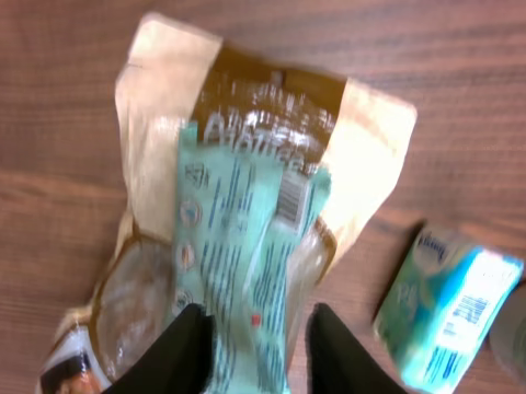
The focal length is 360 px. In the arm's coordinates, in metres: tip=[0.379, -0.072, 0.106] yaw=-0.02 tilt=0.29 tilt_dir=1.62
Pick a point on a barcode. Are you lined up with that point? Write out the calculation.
Barcode: pixel (289, 208)
Where the gripper would land: (250, 251)
Offset right in the picture ≈ 0.019 m
Offset up in the picture ≈ 0.017 m
Picture right, in the arm's axes = (cos(yaw), sin(yaw)) = (cos(-0.02), sin(-0.02)) = (1.000, -0.020)
Picture up, in the arm's axes = (-sin(yaw), cos(yaw)) = (0.020, 1.000)
Move = offset right × picture right + offset up × picture up = 0.019 × (1.000, -0.020) + 0.017 × (0.020, 1.000) = (0.019, 0.017) m
Target = tip + move = (0.379, -0.072) + (0.019, 0.017) = (0.398, -0.055) m
Distance to move = √(0.019² + 0.017²) = 0.025 m
Lined up (within 0.02 m)? 0.025 ≥ 0.02, so no
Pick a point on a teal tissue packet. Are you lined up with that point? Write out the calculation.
Teal tissue packet: pixel (458, 278)
Where the gripper would land: (250, 251)
Offset right in the picture ≈ 0.092 m
Offset up in the picture ≈ -0.010 m
Picture right, in the arm's axes = (cos(yaw), sin(yaw)) = (cos(-0.02), sin(-0.02)) = (1.000, -0.020)
Picture up, in the arm's axes = (-sin(yaw), cos(yaw)) = (0.020, 1.000)
Move = offset right × picture right + offset up × picture up = 0.092 × (1.000, -0.020) + (-0.010) × (0.020, 1.000) = (0.092, -0.012) m
Target = tip + move = (0.379, -0.072) + (0.092, -0.012) = (0.471, -0.084) m
Distance to move = √(0.092² + (-0.012)²) = 0.093 m
Lined up (within 0.02 m)? 0.093 ≥ 0.02, so no
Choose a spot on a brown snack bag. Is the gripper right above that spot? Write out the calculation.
Brown snack bag: pixel (305, 116)
Where the gripper would land: (250, 251)
Offset right in the picture ≈ 0.027 m
Offset up in the picture ≈ 0.061 m
Picture right, in the arm's axes = (cos(yaw), sin(yaw)) = (cos(-0.02), sin(-0.02)) = (1.000, -0.020)
Picture up, in the arm's axes = (-sin(yaw), cos(yaw)) = (0.020, 1.000)
Move = offset right × picture right + offset up × picture up = 0.027 × (1.000, -0.020) + 0.061 × (0.020, 1.000) = (0.028, 0.060) m
Target = tip + move = (0.379, -0.072) + (0.028, 0.060) = (0.407, -0.012) m
Distance to move = √(0.028² + 0.060²) = 0.066 m
Lined up (within 0.02 m)? 0.066 ≥ 0.02, so no
